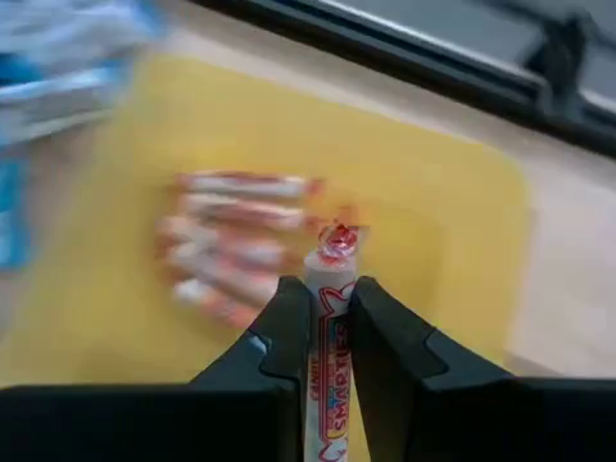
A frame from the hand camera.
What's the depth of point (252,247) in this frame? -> 22.4cm.
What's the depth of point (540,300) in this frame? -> 23.7cm.
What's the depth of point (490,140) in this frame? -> 26.3cm.
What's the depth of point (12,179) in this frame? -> 22.2cm.
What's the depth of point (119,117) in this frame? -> 24.9cm.
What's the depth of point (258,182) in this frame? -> 23.4cm.
